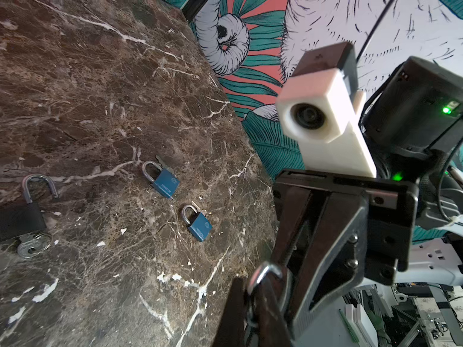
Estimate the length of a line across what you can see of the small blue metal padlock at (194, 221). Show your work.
True span ≈ 6.3 cm
Opposite edges: (182, 208), (207, 235)
Apparent span = √((207 - 182)² + (235 - 208)²) = 37 px
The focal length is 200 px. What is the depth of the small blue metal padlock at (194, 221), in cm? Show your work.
Distance from the camera = focal length · true span / apparent span = 200 · 6.3 / 37 = 34.1 cm
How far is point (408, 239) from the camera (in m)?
0.129
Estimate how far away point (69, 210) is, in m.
0.231
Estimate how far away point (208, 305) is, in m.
0.325
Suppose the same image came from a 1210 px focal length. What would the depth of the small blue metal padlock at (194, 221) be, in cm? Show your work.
Distance from the camera = focal length · true span / apparent span = 1210 · 6.3 / 37 = 206.0 cm
